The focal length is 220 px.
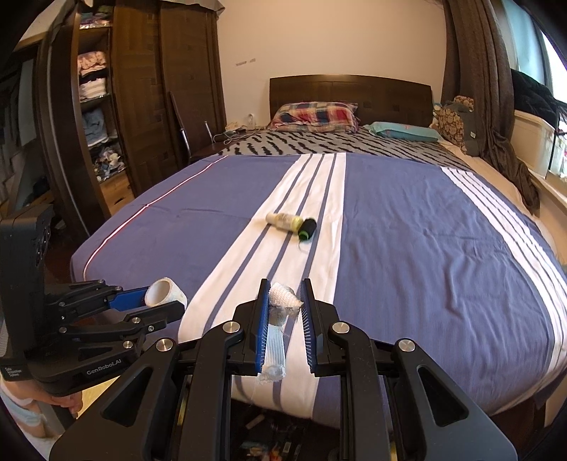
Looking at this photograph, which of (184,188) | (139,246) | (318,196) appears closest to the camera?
(139,246)

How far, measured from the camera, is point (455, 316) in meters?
0.215

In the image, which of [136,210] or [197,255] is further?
[136,210]

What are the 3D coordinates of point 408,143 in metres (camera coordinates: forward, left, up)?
(1.170, -0.815, 0.588)

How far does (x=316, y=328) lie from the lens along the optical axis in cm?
7.5

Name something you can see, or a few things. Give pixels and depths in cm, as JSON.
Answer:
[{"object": "frayed strip", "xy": [274, 355], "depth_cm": 12.0}]

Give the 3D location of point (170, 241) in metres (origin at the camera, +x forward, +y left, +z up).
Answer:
(0.438, 0.247, -0.017)

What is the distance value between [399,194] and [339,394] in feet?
1.687

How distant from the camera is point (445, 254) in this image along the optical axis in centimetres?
32.2

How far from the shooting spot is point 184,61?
51.04 inches

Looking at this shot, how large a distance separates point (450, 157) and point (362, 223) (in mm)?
1033

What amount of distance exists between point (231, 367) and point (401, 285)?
288 millimetres

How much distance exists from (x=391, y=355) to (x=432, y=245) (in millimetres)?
379

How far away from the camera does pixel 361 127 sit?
1532mm

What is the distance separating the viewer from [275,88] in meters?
1.690

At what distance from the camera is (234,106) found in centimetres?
195.3

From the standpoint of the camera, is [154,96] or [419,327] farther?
[154,96]

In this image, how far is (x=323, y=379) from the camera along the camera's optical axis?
0.662 feet
